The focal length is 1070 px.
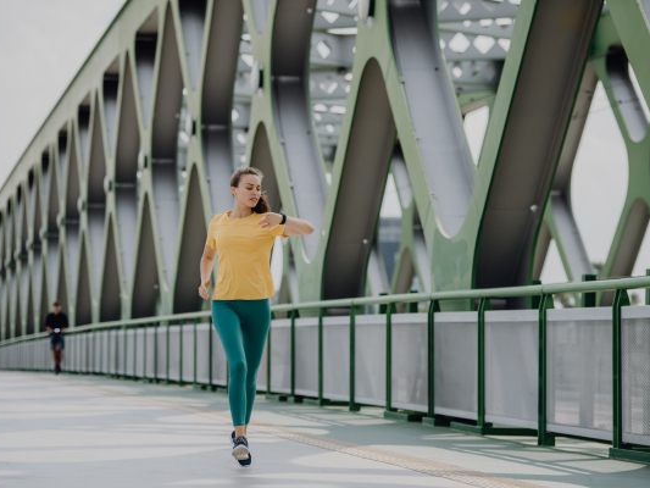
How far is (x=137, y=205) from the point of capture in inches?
1134

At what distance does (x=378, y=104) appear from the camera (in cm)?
1372

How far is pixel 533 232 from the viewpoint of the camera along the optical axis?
34.0ft

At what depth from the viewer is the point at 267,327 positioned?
6.67 m

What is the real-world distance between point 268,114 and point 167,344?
167 inches

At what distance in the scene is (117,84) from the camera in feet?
99.1

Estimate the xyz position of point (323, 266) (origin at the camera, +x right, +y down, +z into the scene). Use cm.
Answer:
(-2, 30, 1429)

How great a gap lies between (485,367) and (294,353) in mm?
4492

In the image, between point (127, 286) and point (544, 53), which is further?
point (127, 286)

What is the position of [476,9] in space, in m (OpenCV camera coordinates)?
(3.25, -5.04, 22.93)

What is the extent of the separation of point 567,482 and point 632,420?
95 cm

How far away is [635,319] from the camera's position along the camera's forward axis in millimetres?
6478

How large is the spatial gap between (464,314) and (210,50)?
12.2 m

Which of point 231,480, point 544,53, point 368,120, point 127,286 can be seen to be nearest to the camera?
point 231,480

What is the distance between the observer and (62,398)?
12922mm

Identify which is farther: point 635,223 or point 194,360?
point 635,223

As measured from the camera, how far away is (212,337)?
601 inches

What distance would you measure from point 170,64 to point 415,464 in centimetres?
1863

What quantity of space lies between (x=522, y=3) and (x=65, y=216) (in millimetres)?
28781

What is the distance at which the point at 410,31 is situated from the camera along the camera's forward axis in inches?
485

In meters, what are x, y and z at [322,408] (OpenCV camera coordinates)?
(-0.03, 1.75, 11.42)

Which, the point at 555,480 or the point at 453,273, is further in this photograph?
the point at 453,273

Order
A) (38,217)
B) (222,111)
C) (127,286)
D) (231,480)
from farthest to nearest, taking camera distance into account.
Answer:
1. (38,217)
2. (127,286)
3. (222,111)
4. (231,480)
